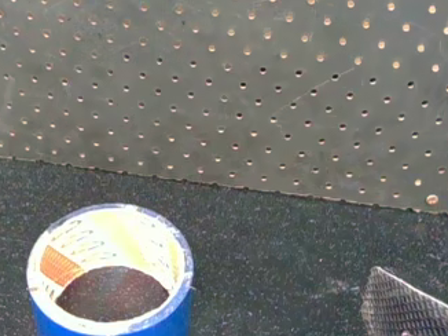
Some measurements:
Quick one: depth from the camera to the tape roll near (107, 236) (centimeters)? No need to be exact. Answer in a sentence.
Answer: In this image, the depth of the tape roll is roughly 27 cm.
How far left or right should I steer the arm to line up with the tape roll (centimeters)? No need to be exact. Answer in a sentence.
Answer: The lateral move that lines the hand up with the tape roll is 4 cm left.
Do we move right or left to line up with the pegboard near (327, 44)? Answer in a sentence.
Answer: The lateral correction needed for the pegboard is to the right.
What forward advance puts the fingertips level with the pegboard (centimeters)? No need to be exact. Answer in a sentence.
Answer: Along where the gripper points, the separation between its tips and the pegboard is 23 cm.
